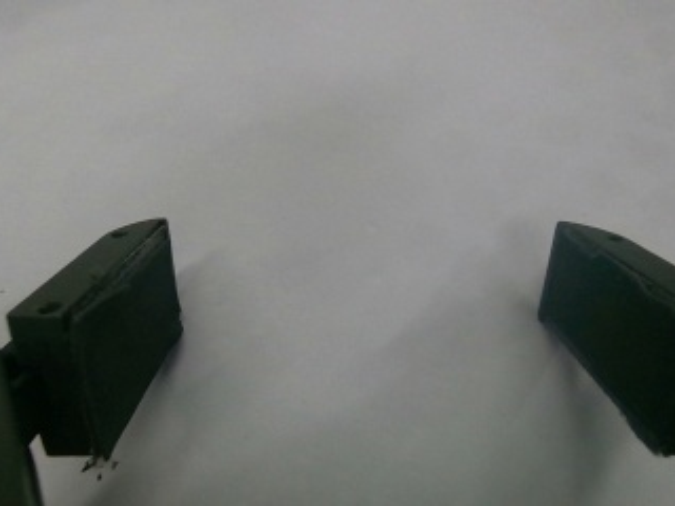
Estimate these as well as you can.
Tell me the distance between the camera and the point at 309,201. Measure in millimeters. 115 millimeters.
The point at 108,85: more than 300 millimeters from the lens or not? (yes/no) No.
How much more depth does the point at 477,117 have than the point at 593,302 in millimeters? 51 millimeters.
